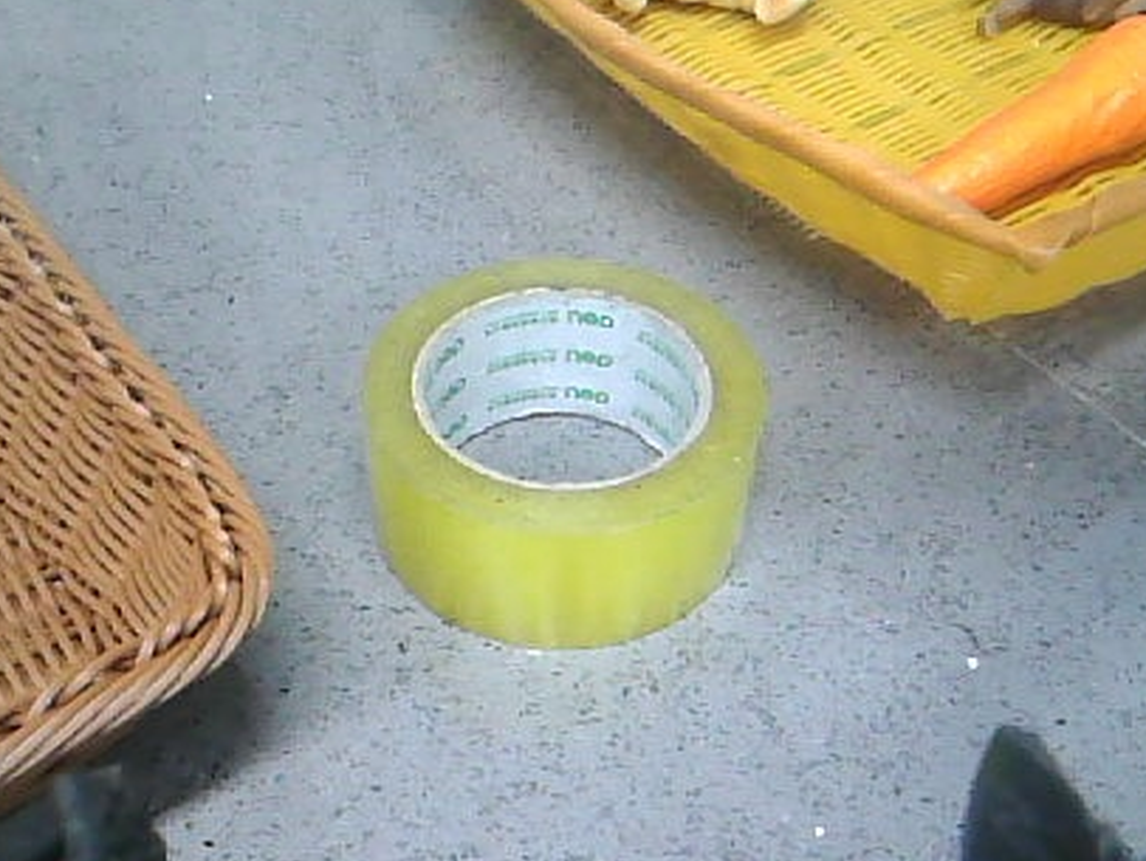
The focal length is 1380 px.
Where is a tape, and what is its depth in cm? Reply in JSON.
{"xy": [523, 560], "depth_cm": 35.1}
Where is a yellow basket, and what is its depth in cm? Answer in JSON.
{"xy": [887, 71], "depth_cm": 55.8}
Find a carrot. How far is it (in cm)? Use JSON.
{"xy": [1133, 80], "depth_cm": 47.9}
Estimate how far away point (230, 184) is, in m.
0.510
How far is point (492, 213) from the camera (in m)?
0.503
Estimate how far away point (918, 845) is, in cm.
34.1
